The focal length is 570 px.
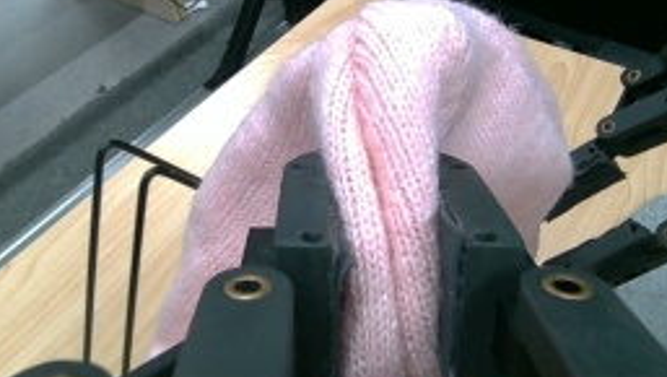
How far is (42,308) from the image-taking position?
37.2 cm

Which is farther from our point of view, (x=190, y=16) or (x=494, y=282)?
(x=190, y=16)

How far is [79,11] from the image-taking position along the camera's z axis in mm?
1698

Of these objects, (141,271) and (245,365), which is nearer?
(245,365)

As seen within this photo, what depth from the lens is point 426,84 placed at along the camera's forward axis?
9.6cm

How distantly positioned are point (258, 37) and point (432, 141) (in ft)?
5.230

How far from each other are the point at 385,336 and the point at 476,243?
1.9cm

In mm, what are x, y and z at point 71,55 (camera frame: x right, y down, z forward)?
(-742, -375, 1554)

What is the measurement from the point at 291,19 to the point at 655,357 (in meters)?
1.618

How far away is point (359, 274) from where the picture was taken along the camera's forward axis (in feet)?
0.281

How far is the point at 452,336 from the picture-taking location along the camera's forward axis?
8.4cm

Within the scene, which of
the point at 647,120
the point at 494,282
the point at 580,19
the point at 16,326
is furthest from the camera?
the point at 580,19

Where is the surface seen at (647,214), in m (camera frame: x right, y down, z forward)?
(0.212, 0.017, 0.386)

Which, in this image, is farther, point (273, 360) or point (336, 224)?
point (336, 224)

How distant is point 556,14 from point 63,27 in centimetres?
137.8

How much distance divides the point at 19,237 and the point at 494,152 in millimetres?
1230

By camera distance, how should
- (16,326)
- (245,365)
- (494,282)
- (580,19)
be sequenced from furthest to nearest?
(580,19) > (16,326) > (494,282) > (245,365)

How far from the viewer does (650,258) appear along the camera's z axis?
208mm

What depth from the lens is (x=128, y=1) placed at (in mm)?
1715

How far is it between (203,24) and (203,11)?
73mm

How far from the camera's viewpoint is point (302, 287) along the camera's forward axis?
3.07 inches

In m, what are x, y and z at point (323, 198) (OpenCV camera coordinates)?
(-0.002, 0.002, 0.090)

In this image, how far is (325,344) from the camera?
0.263 feet
